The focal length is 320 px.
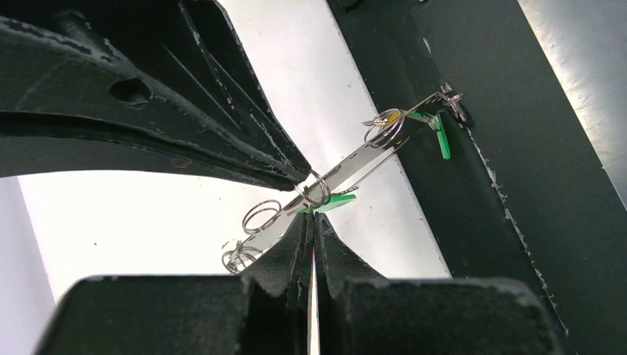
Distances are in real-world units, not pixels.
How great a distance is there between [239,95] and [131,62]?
51 millimetres

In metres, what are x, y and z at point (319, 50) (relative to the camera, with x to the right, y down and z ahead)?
(0.002, -0.128, 0.319)

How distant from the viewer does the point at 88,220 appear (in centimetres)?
53.8

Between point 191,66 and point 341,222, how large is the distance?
235 millimetres

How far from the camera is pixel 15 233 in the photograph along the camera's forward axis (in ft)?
1.920

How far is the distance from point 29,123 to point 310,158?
0.258 m

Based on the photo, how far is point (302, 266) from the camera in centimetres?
8.6

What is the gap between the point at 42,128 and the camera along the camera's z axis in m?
0.084

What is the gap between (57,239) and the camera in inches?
23.40

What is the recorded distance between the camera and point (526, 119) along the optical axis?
244 mm

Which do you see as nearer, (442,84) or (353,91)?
(442,84)

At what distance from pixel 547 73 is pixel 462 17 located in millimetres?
78

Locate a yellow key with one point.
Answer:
[392,117]

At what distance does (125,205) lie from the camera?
48.8 cm

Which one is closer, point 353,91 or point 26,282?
point 353,91

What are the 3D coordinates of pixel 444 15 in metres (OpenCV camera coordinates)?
(0.104, -0.136, 0.264)

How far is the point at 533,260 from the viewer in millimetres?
247

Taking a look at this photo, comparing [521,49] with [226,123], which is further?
[521,49]

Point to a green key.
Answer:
(333, 201)
